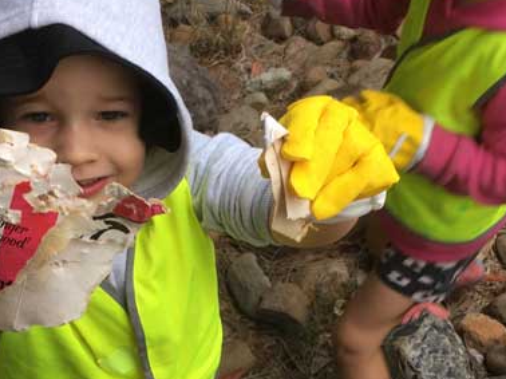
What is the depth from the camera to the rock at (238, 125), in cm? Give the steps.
Edges: (219, 125), (260, 125)
Real size across the line of sight: about 13.9 cm
Apparent size = 260 - 219 = 41 px
Focal length: about 780 px
Depth = focal length * real size / apparent size = 780 * 13.9 / 41 = 264.4 cm
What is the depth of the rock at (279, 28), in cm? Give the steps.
Edges: (261, 22), (292, 33)
Real size across the line of sight: about 12.6 cm
Apparent size = sqrt((292 - 261)^2 + (33 - 22)^2) = 33 px
Depth = focal length * real size / apparent size = 780 * 12.6 / 33 = 297.8 cm
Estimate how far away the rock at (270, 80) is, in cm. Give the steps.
Edges: (247, 88), (293, 73)
Real size across the line of sight: about 17.2 cm
Apparent size = sqrt((293 - 247)^2 + (88 - 73)^2) = 48 px
Depth = focal length * real size / apparent size = 780 * 17.2 / 48 = 279.5 cm
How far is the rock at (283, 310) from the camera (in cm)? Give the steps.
Edges: (257, 308), (310, 308)
Real size across the line of sight: about 15.8 cm
Apparent size = 310 - 257 = 53 px
Depth = focal length * real size / apparent size = 780 * 15.8 / 53 = 232.5 cm
